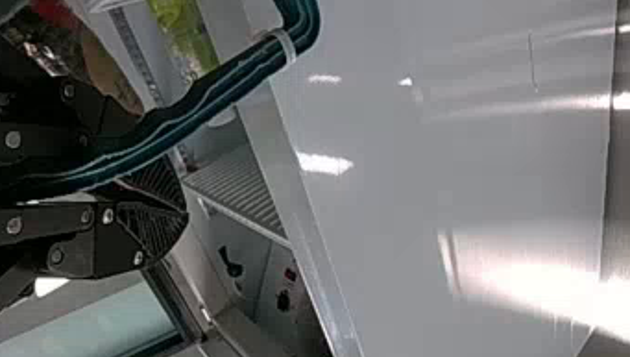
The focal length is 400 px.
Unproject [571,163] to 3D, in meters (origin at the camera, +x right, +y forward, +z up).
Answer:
(0.347, 0.538, 0.020)

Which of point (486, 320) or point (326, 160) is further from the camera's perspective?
point (486, 320)

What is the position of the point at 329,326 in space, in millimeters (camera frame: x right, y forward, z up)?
(12, 309, -116)

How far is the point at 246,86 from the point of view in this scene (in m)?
0.127

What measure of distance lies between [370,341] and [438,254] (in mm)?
99

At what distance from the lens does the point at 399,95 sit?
0.927ft

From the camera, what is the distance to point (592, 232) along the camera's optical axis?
66.7cm

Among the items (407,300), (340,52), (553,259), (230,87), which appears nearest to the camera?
(230,87)

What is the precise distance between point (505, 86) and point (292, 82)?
253 mm

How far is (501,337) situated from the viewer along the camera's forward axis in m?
0.487

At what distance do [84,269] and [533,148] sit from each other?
0.456 metres

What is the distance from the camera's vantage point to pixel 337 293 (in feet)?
0.930

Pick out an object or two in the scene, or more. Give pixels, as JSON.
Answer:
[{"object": "strap", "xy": [180, 111]}]

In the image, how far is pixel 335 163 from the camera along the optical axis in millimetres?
254

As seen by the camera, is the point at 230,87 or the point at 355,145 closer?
the point at 230,87

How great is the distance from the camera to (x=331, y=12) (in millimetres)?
229

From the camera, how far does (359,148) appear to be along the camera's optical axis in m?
0.267

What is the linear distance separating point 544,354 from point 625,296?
273mm
